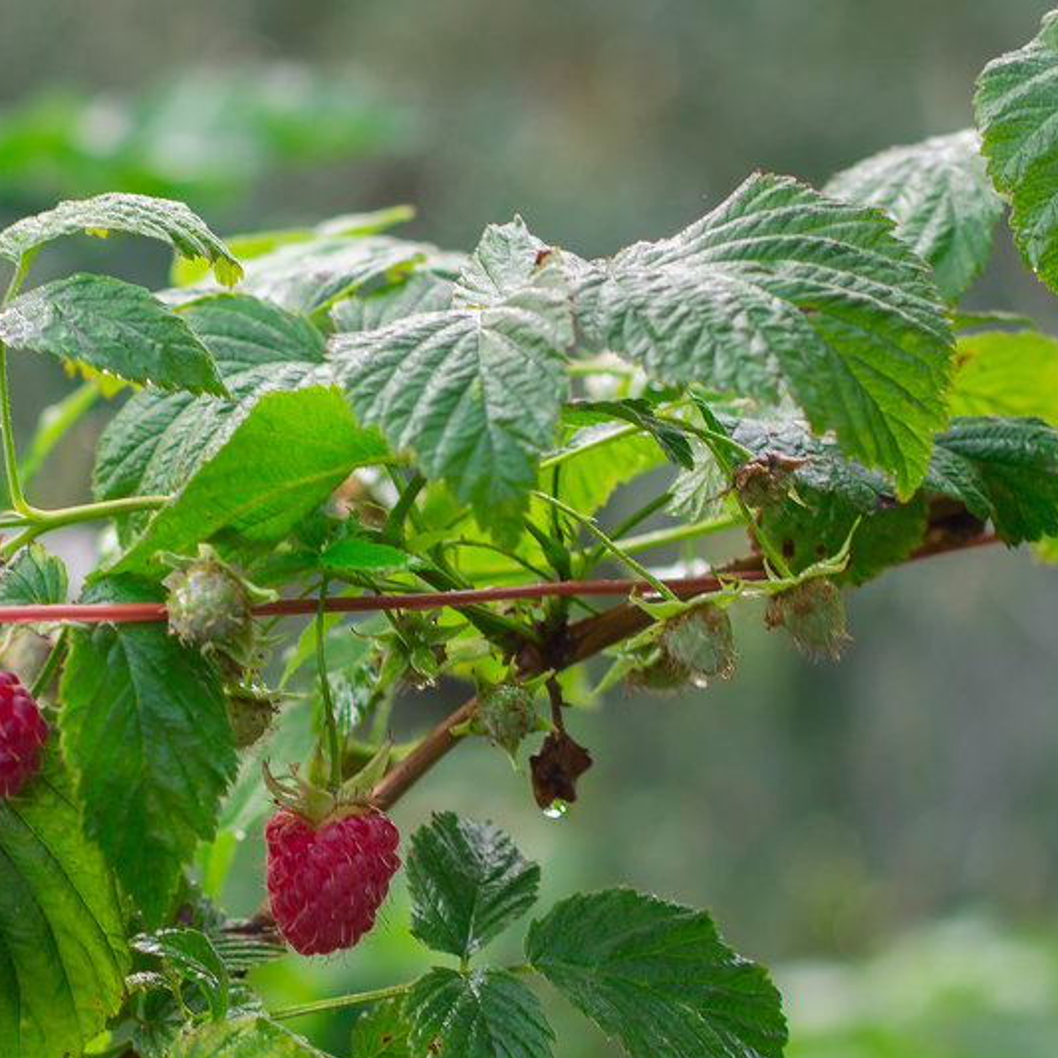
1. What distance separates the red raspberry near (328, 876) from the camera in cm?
34.5
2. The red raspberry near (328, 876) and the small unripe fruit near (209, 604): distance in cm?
5.3
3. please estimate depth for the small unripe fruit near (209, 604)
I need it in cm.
31.1
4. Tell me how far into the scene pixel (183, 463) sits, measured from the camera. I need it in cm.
32.8
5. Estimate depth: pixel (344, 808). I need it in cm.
35.2
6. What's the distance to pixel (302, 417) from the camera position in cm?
33.6
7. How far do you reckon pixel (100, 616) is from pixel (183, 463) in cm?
2.6
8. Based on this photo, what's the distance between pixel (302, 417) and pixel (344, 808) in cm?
5.9
